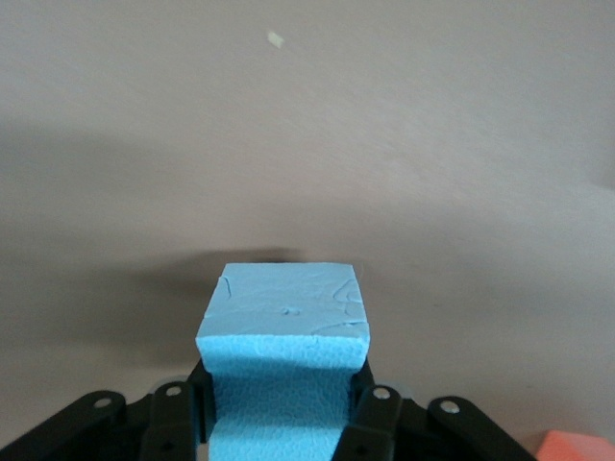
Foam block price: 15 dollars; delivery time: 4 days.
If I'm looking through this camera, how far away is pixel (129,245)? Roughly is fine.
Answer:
186 millimeters.
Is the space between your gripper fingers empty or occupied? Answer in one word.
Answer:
Occupied
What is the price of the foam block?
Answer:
The foam block costs 15 dollars.
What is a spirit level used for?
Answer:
A spirit level is used to check whether a surface is perfectly horizontal or vertical.
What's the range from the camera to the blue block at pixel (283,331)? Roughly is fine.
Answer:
120 millimeters.
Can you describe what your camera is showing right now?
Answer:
A light blue foam-like block sits between my black gripper fingers above a plain pale surface, with part of an orange-red object at the bottom right corner.
